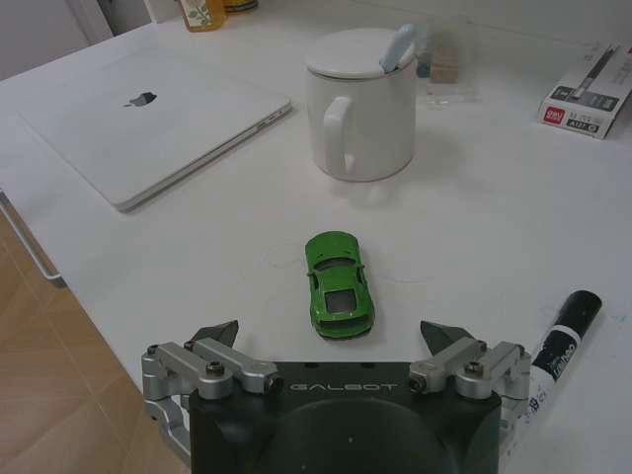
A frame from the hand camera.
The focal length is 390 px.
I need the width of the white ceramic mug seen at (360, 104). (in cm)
The white ceramic mug seen at (360, 104): about 9 centimetres.
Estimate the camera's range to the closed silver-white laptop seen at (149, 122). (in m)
Depth: 0.41 metres.
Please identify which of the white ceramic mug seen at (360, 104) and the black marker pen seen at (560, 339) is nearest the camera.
That's the black marker pen.
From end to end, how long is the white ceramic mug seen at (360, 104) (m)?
close to 0.12 metres
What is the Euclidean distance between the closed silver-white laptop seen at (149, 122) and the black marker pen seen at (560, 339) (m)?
Looks like 0.41 metres.
